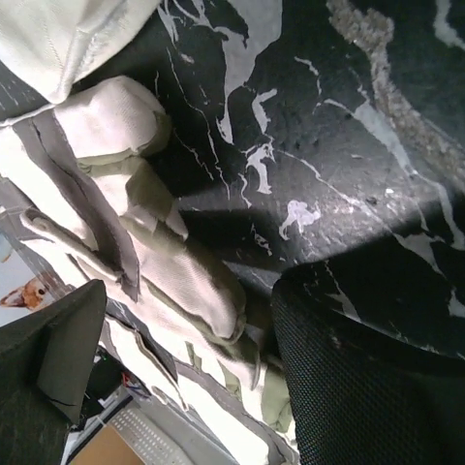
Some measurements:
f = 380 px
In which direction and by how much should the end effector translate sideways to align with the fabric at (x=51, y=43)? left: 49 millimeters
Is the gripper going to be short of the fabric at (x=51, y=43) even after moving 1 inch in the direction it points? yes
